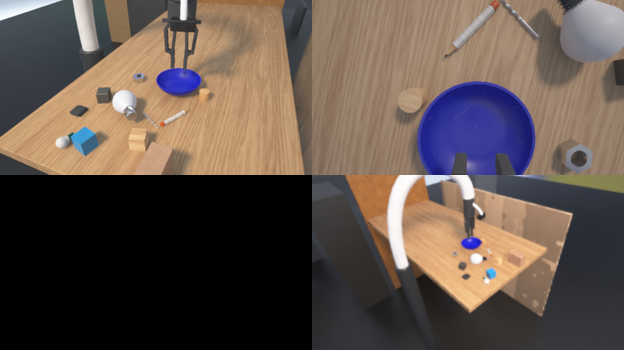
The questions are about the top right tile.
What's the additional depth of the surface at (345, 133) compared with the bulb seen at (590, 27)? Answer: approx. 5.4 centimetres
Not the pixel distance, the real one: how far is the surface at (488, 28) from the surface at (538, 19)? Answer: approx. 6.4 centimetres
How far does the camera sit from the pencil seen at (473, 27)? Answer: approx. 18.2 centimetres
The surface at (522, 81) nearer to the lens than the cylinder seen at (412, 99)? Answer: no
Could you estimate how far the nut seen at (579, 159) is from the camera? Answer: approx. 19.9 centimetres
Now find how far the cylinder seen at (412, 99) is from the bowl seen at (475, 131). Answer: approx. 8.5 centimetres
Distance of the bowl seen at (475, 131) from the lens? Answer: approx. 19.7 centimetres
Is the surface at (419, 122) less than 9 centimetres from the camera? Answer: no
